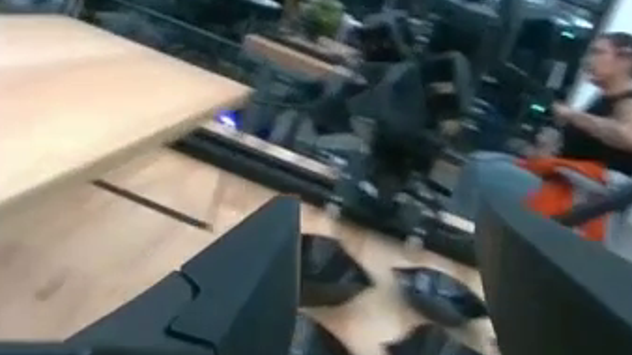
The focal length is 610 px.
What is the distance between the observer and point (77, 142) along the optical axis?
30.0 centimetres

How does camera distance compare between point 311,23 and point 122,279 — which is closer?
point 122,279

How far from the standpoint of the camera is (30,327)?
38.8cm

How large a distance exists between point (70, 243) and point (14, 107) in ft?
0.657

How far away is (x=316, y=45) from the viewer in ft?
7.777

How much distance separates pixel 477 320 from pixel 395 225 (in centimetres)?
17.2

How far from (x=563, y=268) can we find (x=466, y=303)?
54.1 cm

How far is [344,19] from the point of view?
2532 millimetres

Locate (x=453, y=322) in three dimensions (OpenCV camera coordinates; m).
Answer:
(0.129, 0.134, 0.576)

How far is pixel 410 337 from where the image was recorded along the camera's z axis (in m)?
0.470

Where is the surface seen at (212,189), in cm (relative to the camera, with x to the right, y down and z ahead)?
(-11.7, 1.2, 69.5)

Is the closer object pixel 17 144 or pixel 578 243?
pixel 578 243

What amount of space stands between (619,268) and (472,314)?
1.738ft

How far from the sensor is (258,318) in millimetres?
74

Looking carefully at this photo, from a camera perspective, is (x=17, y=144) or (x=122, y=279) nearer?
(x=17, y=144)

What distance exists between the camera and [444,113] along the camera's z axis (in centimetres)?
56.9

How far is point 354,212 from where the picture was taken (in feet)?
2.446
